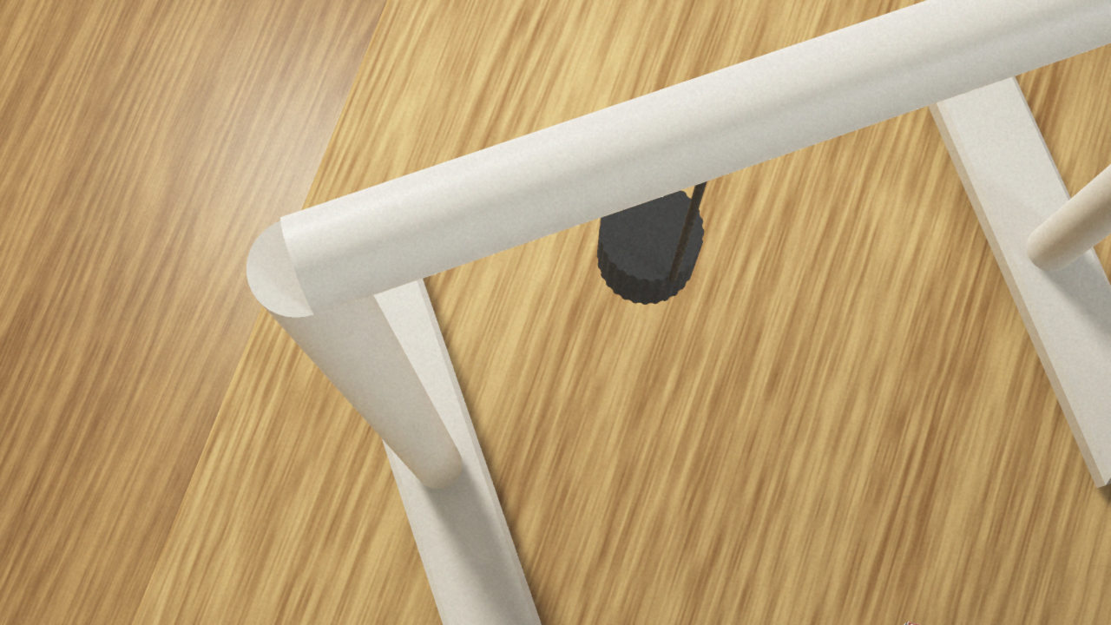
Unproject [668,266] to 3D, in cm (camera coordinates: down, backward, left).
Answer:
(-1.1, -31.8, -2.6)

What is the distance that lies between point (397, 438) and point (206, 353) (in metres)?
1.077

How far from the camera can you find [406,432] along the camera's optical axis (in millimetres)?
342

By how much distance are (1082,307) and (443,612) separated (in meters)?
0.237

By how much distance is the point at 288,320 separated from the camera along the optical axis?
8.66 inches

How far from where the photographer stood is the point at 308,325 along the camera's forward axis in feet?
0.731

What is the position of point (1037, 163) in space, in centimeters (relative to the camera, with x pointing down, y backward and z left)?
(-5.2, -48.7, -16.7)

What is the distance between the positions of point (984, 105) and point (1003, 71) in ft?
0.926

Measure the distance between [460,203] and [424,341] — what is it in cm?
26.4

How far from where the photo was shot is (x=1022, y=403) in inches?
18.90

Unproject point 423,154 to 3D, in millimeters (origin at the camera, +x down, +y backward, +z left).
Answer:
(-56, -501, 47)

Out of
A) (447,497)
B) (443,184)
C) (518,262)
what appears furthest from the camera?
(518,262)

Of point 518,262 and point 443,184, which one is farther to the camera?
point 518,262

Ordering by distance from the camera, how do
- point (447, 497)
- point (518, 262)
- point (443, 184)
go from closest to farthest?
point (443, 184) < point (447, 497) < point (518, 262)

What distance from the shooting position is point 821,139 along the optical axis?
8.75 inches

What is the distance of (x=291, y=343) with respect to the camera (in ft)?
1.594

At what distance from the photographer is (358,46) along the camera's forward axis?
1453 mm

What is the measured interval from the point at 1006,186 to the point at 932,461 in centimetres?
9.8

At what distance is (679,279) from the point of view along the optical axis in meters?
0.324

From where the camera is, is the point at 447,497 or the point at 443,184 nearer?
the point at 443,184

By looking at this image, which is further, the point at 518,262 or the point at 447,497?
the point at 518,262

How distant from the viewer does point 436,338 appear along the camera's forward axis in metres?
0.474

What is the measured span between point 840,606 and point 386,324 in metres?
0.255
